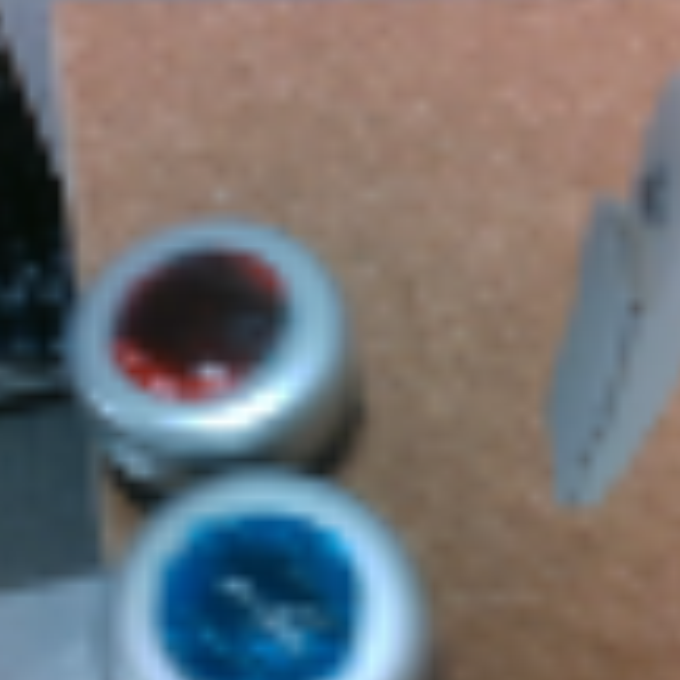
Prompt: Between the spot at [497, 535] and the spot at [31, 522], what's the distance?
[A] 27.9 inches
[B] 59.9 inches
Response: B

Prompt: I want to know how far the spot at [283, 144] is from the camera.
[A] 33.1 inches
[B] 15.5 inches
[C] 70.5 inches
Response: B

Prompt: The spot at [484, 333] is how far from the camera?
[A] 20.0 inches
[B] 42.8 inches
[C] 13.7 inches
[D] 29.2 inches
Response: C

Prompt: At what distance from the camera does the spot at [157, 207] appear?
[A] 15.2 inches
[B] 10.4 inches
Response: A

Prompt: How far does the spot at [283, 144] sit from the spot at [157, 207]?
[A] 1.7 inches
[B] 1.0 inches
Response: A

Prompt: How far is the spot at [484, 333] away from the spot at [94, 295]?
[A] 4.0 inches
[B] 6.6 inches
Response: A

